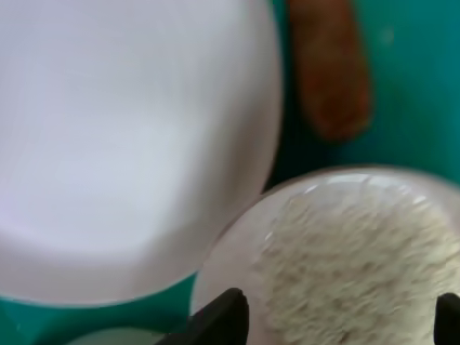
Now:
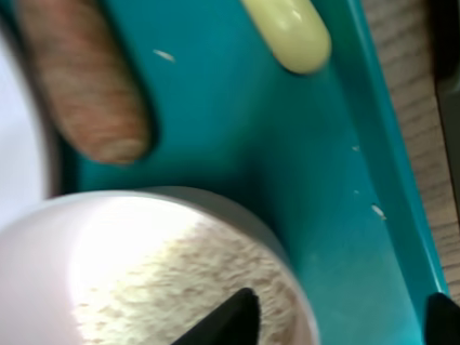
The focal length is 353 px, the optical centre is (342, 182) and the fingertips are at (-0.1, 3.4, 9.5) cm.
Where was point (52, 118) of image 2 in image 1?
[296, 95]
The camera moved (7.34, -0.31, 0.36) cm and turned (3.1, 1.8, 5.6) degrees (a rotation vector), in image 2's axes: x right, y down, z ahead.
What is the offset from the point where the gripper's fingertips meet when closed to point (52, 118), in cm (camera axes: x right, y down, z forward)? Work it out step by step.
Same point in image 1: (296, 95)
Lens distortion: small
Without the rotation = (296, 95) rotated by (-3.1, -1.8, -5.6) degrees = (278, 120)
Disparity in x = 278 - 52 = 226 px
Pixels from centre = 278 - 342 = -64 px
Depth = (focal length * move right - pixels from centre * move ahead) / disparity = (353 * 7.34 - (-64) * 0.36) / 226 = (2591.02 - (-23.04)) / 226 = 2614.06 / 226 = 11.6 cm
Right of the camera ≈ -9.7 cm
Down from the camera ≈ -2.1 cm
From the fingertips = (right, down, depth) - fingertips = (-9.7, -2.1, 11.6) - (-0.1, 3.4, 9.5) = (-9.6, -5.5, 2.1) cm
Is that point where the fingertips would close? no
